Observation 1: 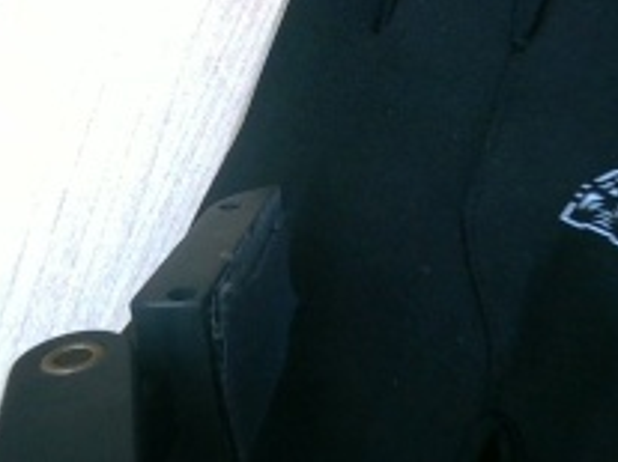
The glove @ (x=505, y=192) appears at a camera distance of 12 cm.
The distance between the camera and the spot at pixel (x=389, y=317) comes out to 11 cm.
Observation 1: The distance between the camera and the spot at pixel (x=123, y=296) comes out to 14 cm.
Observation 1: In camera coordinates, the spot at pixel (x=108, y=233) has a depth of 14 cm.
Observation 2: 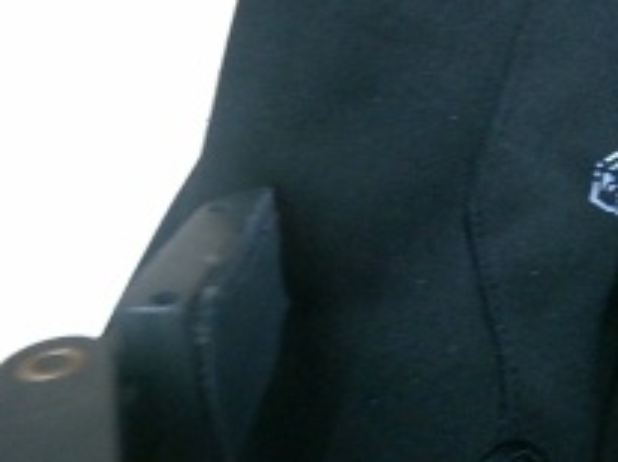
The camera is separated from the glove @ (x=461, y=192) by 10 cm.
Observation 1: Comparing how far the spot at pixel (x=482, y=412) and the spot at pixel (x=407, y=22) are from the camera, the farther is the spot at pixel (x=407, y=22).
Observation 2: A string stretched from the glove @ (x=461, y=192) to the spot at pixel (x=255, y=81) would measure 4 cm.
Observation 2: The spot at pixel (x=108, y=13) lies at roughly 13 cm from the camera.
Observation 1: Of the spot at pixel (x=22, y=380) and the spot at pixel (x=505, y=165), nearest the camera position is the spot at pixel (x=22, y=380).
